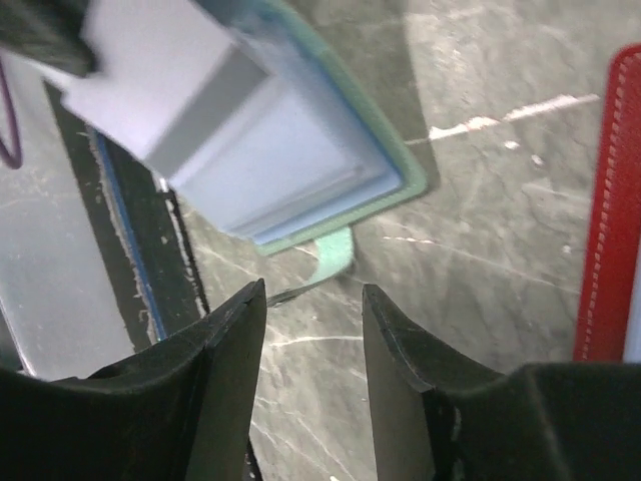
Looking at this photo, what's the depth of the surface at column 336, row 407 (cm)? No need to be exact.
22 centimetres.
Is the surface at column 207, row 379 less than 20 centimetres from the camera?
Yes.
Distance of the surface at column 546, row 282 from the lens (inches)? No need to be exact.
5 inches.
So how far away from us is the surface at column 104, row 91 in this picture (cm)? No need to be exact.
15 centimetres.
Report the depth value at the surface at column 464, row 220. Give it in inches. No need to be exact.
6 inches.
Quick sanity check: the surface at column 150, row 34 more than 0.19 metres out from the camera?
No.
